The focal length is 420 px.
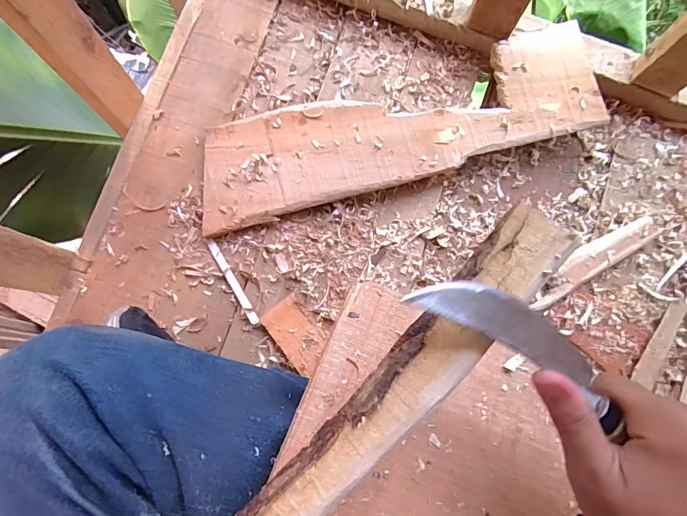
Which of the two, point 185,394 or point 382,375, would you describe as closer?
point 382,375

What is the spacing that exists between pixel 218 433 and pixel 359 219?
0.28 m

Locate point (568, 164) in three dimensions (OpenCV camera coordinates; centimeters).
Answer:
(27.3, -11.4, 50.6)

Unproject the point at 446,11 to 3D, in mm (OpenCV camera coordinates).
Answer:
(120, -288, 487)

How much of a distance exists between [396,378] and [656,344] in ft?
1.28

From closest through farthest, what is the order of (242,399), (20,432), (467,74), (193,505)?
(20,432), (193,505), (242,399), (467,74)

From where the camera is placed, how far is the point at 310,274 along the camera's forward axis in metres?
0.47

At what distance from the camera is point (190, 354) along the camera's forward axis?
11.55 inches

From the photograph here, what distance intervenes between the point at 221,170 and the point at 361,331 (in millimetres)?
274

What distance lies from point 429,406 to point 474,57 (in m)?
0.46

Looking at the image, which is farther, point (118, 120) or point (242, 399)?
point (118, 120)

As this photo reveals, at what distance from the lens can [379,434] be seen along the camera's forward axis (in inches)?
8.06

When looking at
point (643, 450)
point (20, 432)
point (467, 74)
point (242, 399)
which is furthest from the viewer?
point (467, 74)

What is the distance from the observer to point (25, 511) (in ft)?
0.72

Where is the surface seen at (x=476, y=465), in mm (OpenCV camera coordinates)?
(89, 139, 279)

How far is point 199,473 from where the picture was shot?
24.8cm

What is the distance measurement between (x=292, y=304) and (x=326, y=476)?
0.849 ft

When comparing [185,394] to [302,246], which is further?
[302,246]

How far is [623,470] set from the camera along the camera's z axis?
18.6 cm

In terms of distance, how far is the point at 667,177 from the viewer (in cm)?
50.2

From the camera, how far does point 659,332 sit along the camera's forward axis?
1.483 ft

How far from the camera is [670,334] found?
447 millimetres
